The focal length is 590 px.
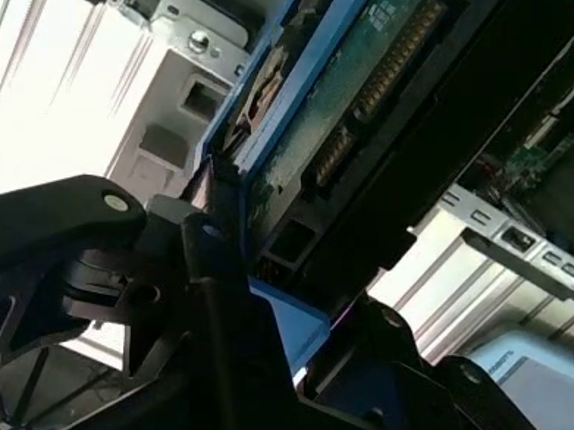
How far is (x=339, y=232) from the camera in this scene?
0.126m

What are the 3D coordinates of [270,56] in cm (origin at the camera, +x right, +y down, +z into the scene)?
(-0.6, -5.3, 19.8)

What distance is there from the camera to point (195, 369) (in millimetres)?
82

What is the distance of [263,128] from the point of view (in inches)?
6.49

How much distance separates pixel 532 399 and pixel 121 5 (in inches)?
21.75

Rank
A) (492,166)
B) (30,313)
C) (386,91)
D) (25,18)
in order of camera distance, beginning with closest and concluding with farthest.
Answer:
(30,313)
(386,91)
(492,166)
(25,18)

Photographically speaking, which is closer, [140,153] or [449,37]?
[449,37]

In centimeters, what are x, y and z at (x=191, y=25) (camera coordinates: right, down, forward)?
(-4.4, -8.6, 26.9)

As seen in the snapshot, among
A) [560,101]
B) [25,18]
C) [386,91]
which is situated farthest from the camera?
[25,18]

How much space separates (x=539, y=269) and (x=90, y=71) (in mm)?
343

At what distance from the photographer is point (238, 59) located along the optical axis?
27.9 centimetres

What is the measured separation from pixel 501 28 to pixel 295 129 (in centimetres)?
5.3

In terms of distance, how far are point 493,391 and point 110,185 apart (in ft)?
0.286

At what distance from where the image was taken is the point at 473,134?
0.117 m

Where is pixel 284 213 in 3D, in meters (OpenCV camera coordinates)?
(-0.001, 0.000, 0.126)

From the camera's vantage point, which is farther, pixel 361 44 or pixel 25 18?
pixel 25 18

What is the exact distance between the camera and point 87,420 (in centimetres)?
6.7

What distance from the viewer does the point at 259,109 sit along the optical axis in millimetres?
184

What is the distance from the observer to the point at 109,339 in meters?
0.572

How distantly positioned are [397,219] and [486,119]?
26mm

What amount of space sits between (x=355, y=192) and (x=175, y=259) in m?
0.040

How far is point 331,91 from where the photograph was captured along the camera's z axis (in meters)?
0.136
